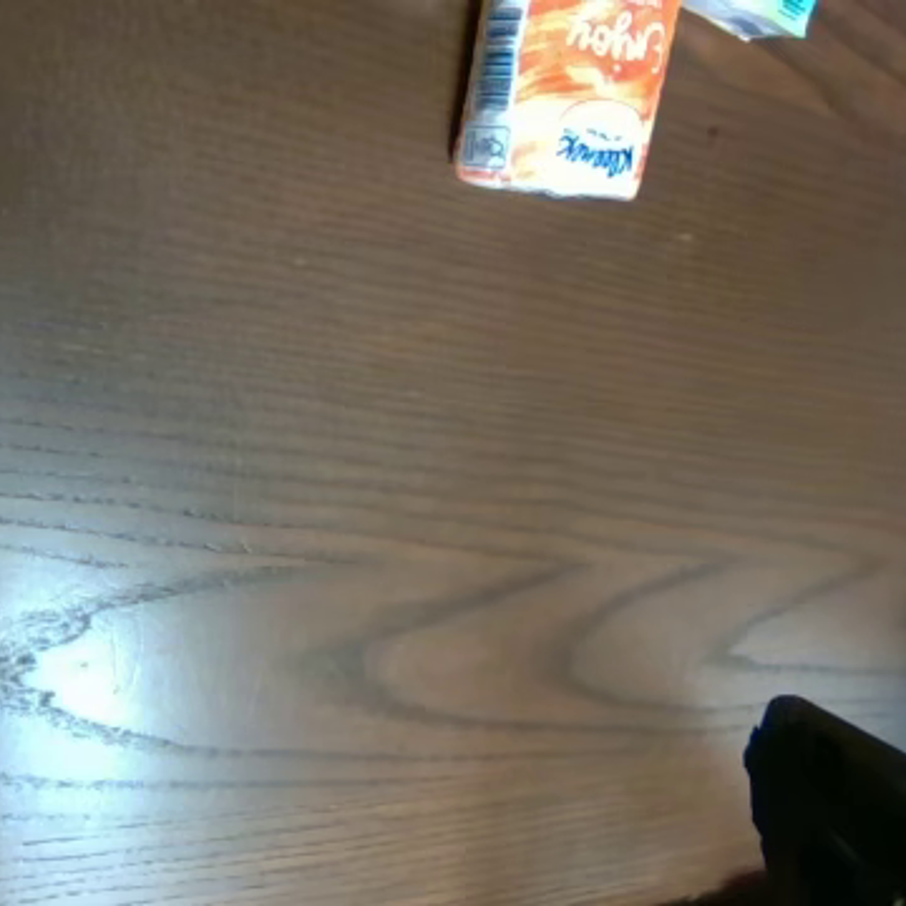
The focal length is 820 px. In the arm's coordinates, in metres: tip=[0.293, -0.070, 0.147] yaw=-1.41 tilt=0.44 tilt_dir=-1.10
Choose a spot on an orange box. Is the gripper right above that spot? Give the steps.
Orange box: pixel (572, 54)
Where the gripper would land: (118, 405)
Error right in the image ~ 0.122 m
Error up in the image ~ 0.095 m
Image right, in the arm's axes = (cos(yaw), sin(yaw)) = (cos(-1.41), sin(-1.41)) = (0.160, -0.987)
Image up, in the arm's axes = (-sin(yaw), cos(yaw)) = (0.987, 0.160)
Move = error right * image right + error up * image up = 0.122 * (0.160, -0.987) + 0.095 * (0.987, 0.160) = (0.113, -0.105) m
Goal = tip + move = (0.293, -0.070) + (0.113, -0.105) = (0.406, -0.175) m
Distance to move = sqrt(0.113**2 + (-0.105)**2) = 0.154 m
Lined up (within 0.02 m)? 0.154 >= 0.02, so no
